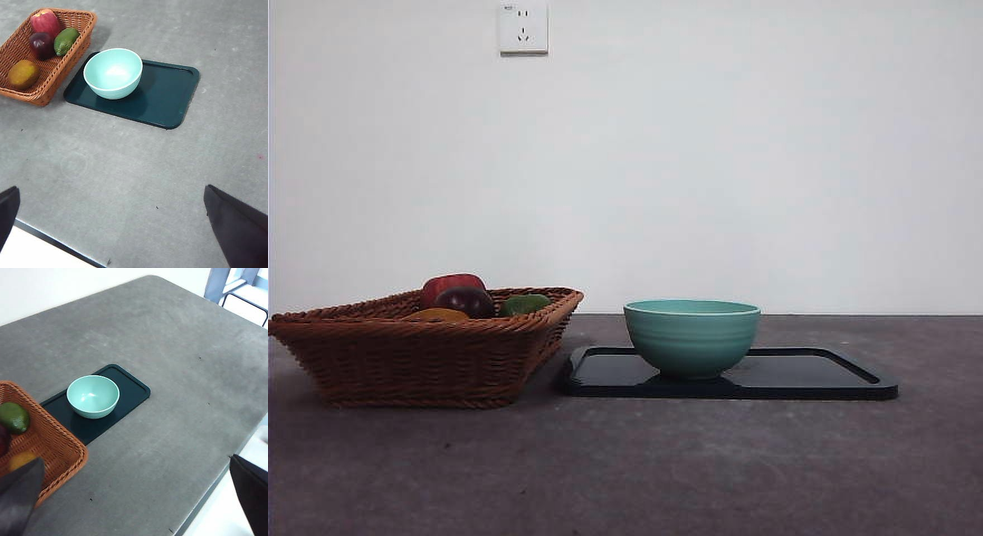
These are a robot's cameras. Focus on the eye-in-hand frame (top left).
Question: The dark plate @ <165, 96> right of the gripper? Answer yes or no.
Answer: Yes.

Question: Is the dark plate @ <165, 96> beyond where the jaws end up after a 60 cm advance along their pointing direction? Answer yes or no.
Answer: No.

